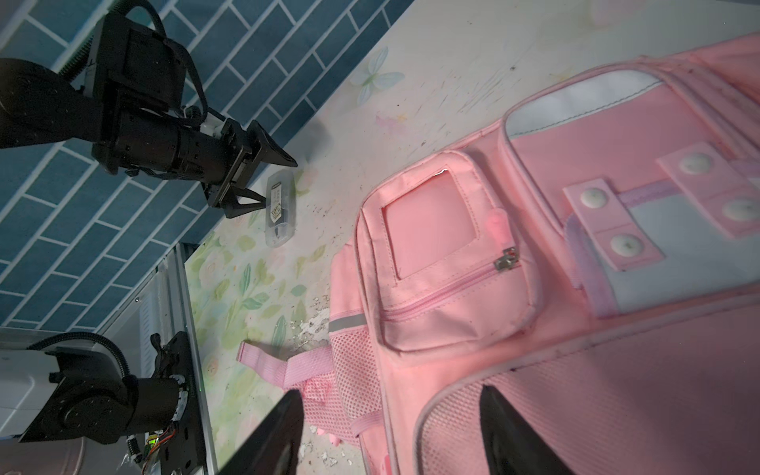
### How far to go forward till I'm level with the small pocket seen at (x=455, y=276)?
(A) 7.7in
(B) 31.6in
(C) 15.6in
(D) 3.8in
D

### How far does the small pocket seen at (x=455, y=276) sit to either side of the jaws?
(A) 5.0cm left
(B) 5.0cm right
B

